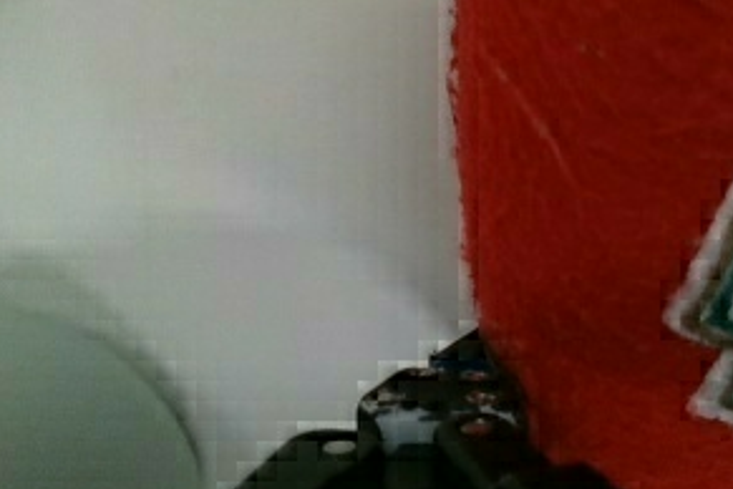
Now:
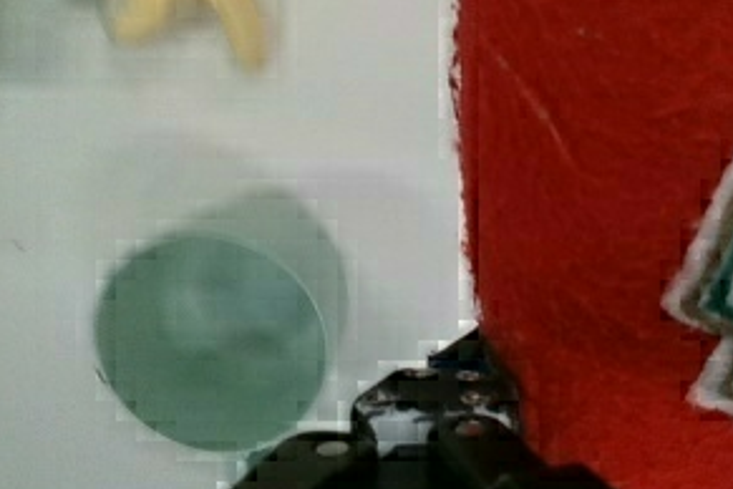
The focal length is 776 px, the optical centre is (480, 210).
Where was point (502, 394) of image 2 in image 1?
on the gripper
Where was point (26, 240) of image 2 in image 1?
out of view
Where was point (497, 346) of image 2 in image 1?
on the gripper
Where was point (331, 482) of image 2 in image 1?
on the gripper
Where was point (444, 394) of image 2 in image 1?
on the gripper
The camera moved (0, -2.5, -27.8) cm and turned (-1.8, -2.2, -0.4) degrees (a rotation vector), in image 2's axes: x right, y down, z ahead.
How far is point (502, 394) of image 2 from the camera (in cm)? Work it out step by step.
In image 1: it moves with the camera, so can't triangulate
Estimated depth ≈ 12.3 cm
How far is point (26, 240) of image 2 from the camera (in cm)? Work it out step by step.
In image 1: out of view, so can't triangulate
Estimated depth ≈ 44.1 cm
